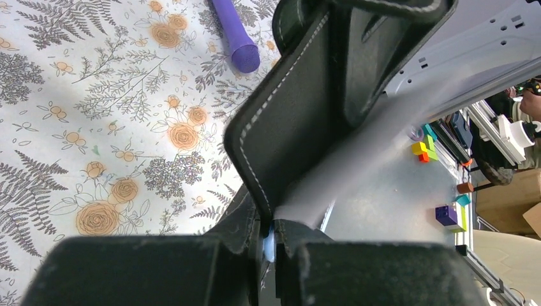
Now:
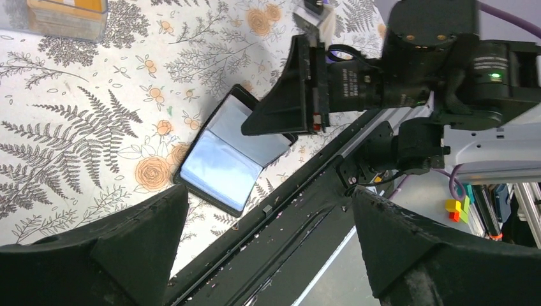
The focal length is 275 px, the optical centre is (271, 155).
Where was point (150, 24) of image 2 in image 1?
[43, 69]
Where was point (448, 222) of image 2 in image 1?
[419, 166]
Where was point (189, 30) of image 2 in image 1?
[91, 64]
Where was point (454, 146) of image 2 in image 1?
[389, 89]
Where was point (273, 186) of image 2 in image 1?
[234, 190]
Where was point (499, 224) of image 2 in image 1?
[467, 150]
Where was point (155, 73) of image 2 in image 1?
[67, 117]
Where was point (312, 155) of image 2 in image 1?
hidden
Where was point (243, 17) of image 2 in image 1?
[147, 35]
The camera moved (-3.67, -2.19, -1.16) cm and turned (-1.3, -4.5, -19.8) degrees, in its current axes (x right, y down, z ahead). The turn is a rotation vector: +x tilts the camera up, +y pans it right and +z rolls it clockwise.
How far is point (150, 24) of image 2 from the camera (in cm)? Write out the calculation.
Same point in image 1: (43, 69)
Lens distortion: small
Without the rotation = (43, 69) rotated by (1.3, 4.5, 19.8) degrees = (116, 1)
Disparity in x = 116 - 150 = -34 px
Pixels from centre = 116 - 271 = -155 px
Depth = (focal length · move right - pixels from centre · move ahead) / disparity = (275 · (-3.67) - (-155) · (-1.16)) / (-34) = (-1009.25 - 179.8) / (-34) = -1189.05 / (-34) = 35.0 cm
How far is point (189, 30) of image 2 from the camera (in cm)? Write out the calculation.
Same point in image 1: (91, 64)
Lens distortion: small
Without the rotation = (91, 64) rotated by (1.3, 4.5, 19.8) degrees = (159, 11)
Disparity in x = 159 - 189 = -30 px
Pixels from centre = 159 - 271 = -112 px
Depth = (focal length · move right - pixels from centre · move ahead) / disparity = (275 · (-3.67) - (-112) · (-1.16)) / (-30) = (-1009.25 - 129.92) / (-30) = -1139.17 / (-30) = 38.0 cm
